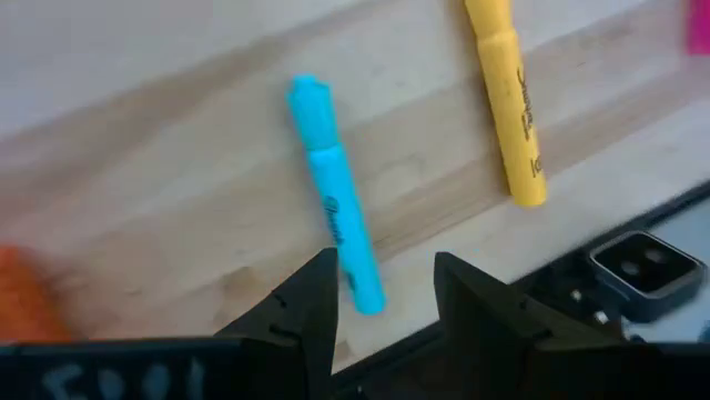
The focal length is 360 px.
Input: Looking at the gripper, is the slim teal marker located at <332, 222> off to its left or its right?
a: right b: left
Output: b
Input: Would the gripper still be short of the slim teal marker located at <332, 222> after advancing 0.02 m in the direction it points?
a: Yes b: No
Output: a
